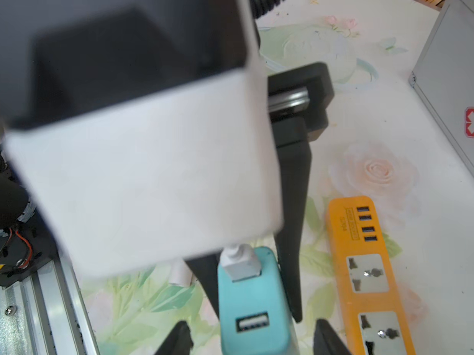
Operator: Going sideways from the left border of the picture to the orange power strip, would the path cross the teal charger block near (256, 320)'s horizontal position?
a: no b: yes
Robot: b
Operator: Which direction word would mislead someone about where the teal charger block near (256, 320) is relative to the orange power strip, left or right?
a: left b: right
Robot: b
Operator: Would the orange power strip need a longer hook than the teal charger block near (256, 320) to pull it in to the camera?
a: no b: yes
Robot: b
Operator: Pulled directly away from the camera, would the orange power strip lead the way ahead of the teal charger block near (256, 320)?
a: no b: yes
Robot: b
